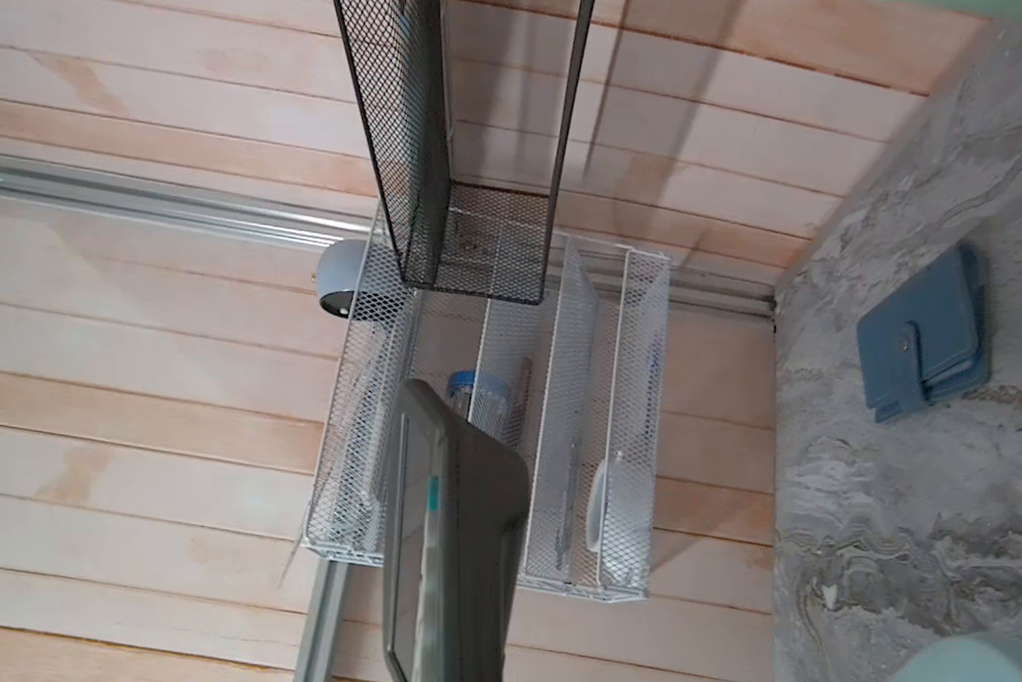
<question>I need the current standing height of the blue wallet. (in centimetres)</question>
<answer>about 2.0 cm</answer>
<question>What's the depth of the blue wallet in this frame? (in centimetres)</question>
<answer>about 40.6 cm</answer>
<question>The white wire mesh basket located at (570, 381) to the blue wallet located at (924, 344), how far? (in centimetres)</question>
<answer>about 30.7 cm</answer>
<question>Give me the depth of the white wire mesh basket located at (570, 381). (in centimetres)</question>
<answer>about 62.3 cm</answer>
